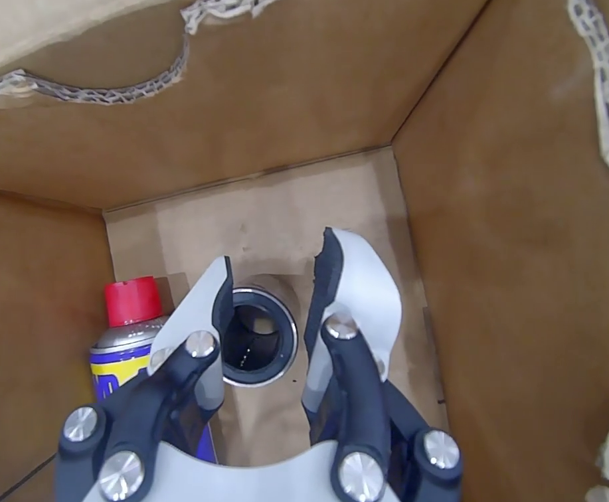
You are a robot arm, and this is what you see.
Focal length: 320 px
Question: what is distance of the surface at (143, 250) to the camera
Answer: 8.9 inches

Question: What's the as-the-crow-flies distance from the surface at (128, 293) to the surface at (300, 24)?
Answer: 6.6 inches

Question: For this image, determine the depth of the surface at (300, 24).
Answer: 3.6 inches

